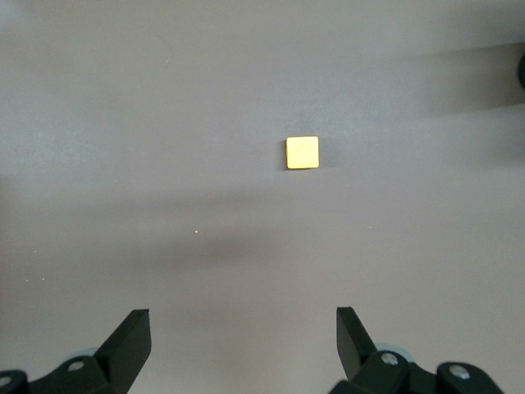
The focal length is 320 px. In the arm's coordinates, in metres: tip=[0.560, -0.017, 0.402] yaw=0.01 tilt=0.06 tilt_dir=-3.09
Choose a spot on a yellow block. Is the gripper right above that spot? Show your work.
Yellow block: at (301, 148)
Where the gripper would land: (270, 204)
Offset right in the image ≈ 0.052 m
Offset up in the image ≈ 0.096 m
Image right, in the arm's axes = (cos(yaw), sin(yaw)) = (cos(0.01), sin(0.01)) = (1.000, 0.010)
Image up, in the arm's axes = (-sin(yaw), cos(yaw)) = (-0.010, 1.000)
Move = offset right × image right + offset up × image up = 0.052 × (1.000, 0.010) + 0.096 × (-0.010, 1.000) = (0.051, 0.097) m
Goal = tip + move = (0.560, -0.017) + (0.051, 0.097) = (0.611, 0.080) m
Distance to move = √(0.051² + 0.097²) = 0.110 m
Lined up (within 0.02 m)? 0.110 ≥ 0.02, so no
